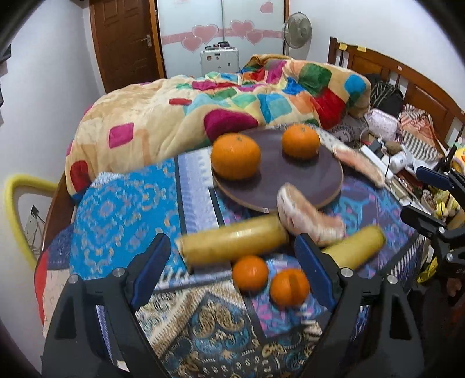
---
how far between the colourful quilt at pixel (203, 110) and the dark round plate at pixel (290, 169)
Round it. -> 0.31 meters
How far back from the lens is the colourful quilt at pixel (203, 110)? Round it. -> 0.44 meters
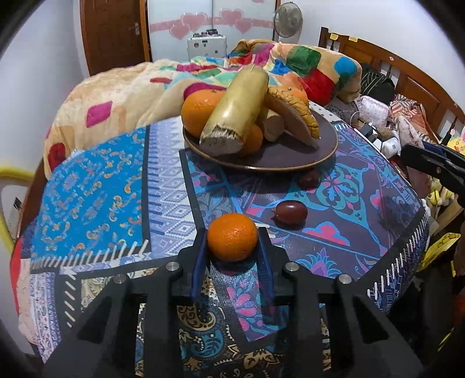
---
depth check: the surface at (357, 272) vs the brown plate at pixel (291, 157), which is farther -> the brown plate at pixel (291, 157)
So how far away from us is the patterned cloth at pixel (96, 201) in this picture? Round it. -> 0.15 meters
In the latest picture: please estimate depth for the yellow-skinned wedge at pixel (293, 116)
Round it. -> 0.17 meters
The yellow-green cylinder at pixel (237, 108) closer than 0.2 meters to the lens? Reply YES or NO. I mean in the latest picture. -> YES
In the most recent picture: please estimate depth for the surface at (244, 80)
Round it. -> 0.15 meters
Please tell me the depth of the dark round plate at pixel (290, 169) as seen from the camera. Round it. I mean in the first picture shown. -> 0.26 meters
